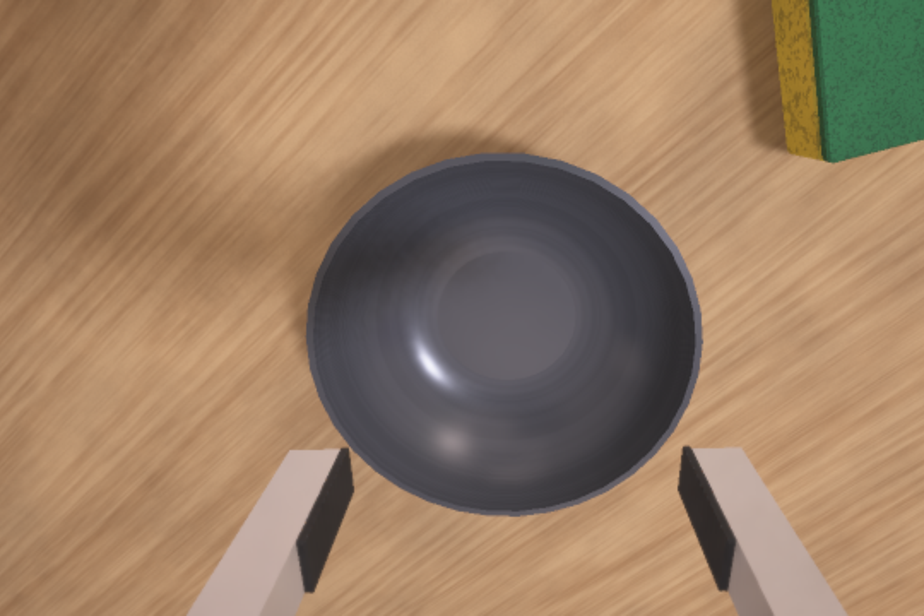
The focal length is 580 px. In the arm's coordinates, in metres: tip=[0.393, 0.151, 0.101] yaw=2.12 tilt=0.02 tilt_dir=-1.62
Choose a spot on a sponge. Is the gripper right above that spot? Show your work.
Sponge: pixel (878, 72)
Spot straight below the gripper: (520, 283)
Gap right in the image ≈ 0.133 m
Gap up in the image ≈ 0.093 m
Image right, in the arm's axes = (cos(yaw), sin(yaw)) = (cos(2.12), sin(2.12)) = (-0.522, 0.853)
Image up, in the arm's axes = (-sin(yaw), cos(yaw)) = (-0.853, -0.522)
Move = gap right × image right + gap up × image up = 0.133 × (-0.522, 0.853) + 0.093 × (-0.853, -0.522) = (-0.149, 0.065) m
Target = tip + move = (0.393, 0.151) + (-0.149, 0.065) = (0.244, 0.216) m
Length of the move = √((-0.149)² + 0.065²) = 0.163 m
Lined up (within 0.02 m)? 0.163 ≥ 0.02, so no
